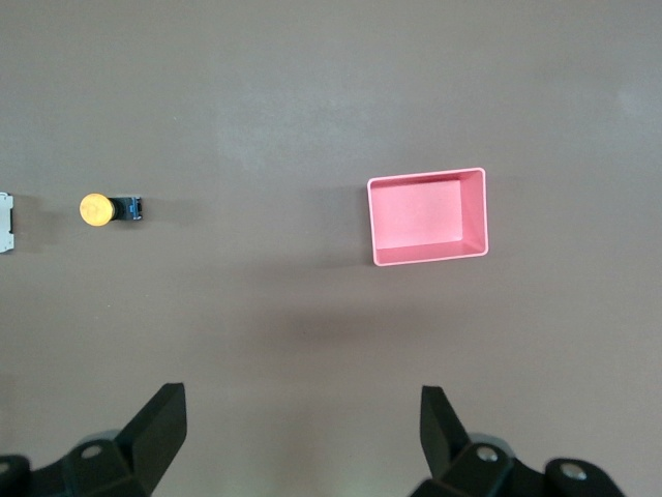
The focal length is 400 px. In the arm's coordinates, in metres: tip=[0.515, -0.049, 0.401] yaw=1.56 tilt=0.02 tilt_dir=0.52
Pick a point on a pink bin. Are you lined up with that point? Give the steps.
Pink bin: at (428, 216)
Going straight down, the gripper lands at: (320, 254)
Gap right in the picture ≈ 0.152 m
Gap up in the picture ≈ 0.050 m
Picture right, in the arm's axes = (cos(yaw), sin(yaw)) = (cos(1.56), sin(1.56)) = (0.011, 1.000)
Picture up, in the arm's axes = (-sin(yaw), cos(yaw)) = (-1.000, 0.011)
Move = gap right × picture right + gap up × picture up = 0.152 × (0.011, 1.000) + 0.050 × (-1.000, 0.011) = (-0.048, 0.153) m
Goal = tip + move = (0.515, -0.049) + (-0.048, 0.153) = (0.467, 0.104) m
Length of the move = √((-0.048)² + 0.153²) = 0.160 m
Lined up (within 0.02 m)? 0.160 ≥ 0.02, so no
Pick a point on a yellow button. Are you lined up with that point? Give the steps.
Yellow button: at (97, 211)
Going straight down, the gripper lands at: (320, 254)
Gap right in the picture ≈ -0.262 m
Gap up in the picture ≈ 0.067 m
Picture right, in the arm's axes = (cos(yaw), sin(yaw)) = (cos(1.56), sin(1.56)) = (0.011, 1.000)
Picture up, in the arm's axes = (-sin(yaw), cos(yaw)) = (-1.000, 0.011)
Move = gap right × picture right + gap up × picture up = -0.262 × (0.011, 1.000) + 0.067 × (-1.000, 0.011) = (-0.070, -0.261) m
Goal = tip + move = (0.515, -0.049) + (-0.070, -0.261) = (0.445, -0.310) m
Length of the move = √((-0.070)² + (-0.261)²) = 0.270 m
Lined up (within 0.02 m)? 0.270 ≥ 0.02, so no
